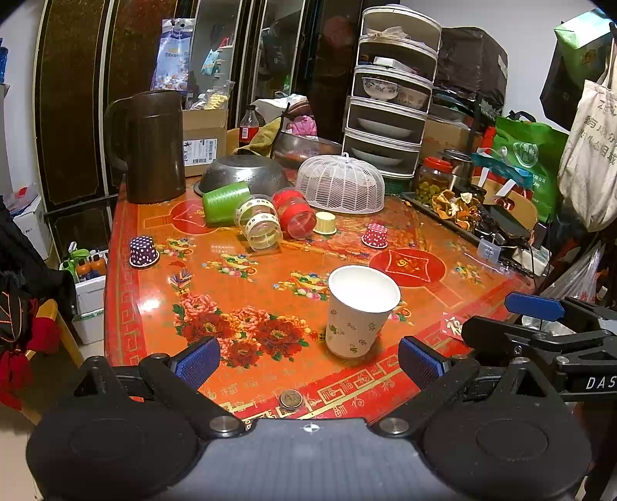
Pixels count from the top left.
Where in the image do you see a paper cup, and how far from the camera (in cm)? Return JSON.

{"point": [361, 310], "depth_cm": 24.6}

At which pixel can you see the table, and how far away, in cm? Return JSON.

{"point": [127, 308], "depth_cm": 31.2}

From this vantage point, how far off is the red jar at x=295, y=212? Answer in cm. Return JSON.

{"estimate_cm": 47.2}

